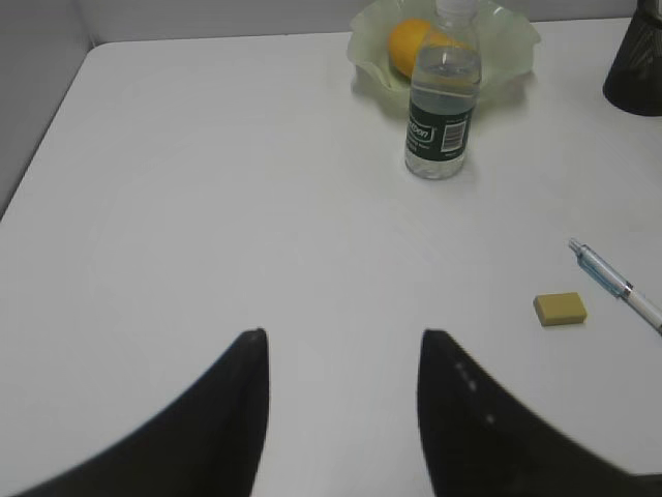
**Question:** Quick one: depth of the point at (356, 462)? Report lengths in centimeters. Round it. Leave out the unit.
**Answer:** 33

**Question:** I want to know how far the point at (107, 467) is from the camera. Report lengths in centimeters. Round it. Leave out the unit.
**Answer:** 7

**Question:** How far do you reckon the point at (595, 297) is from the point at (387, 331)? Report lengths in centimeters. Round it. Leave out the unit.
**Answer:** 17

